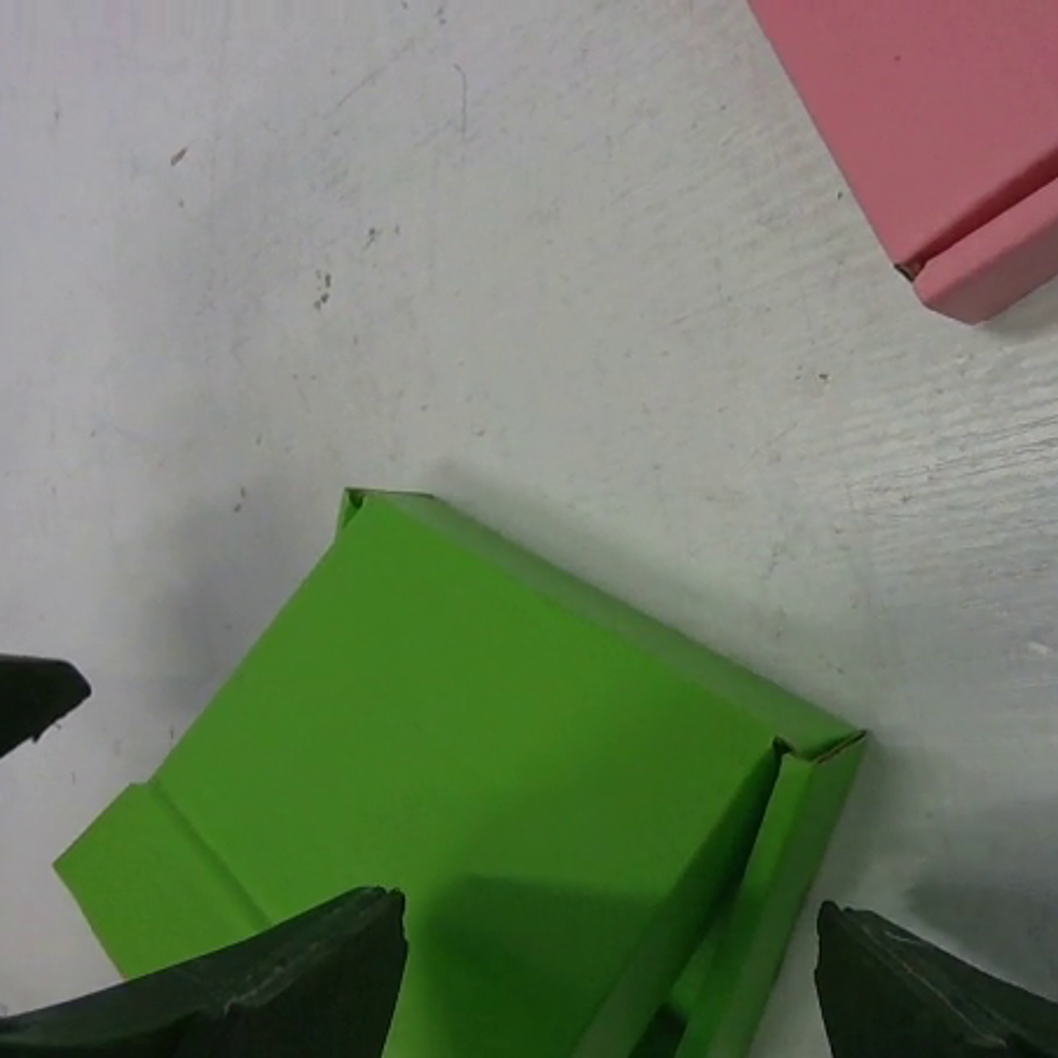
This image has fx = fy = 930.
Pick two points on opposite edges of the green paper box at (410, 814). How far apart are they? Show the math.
Physical size ~ 13.1 cm
Opposite edges: (210, 705), (761, 1005)
Size in pixels = sqrt((761 - 210)**2 + (1005 - 705)**2) = 627 px
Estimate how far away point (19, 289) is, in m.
0.432
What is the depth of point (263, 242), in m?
0.285
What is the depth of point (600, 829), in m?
0.149
